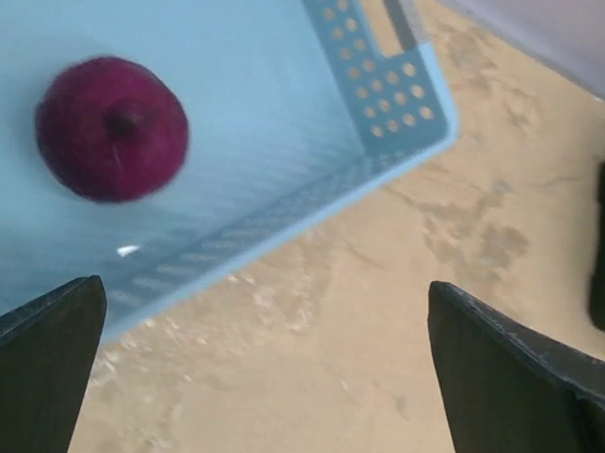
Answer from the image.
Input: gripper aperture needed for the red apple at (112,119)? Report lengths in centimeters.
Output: Close to 7.2 cm.
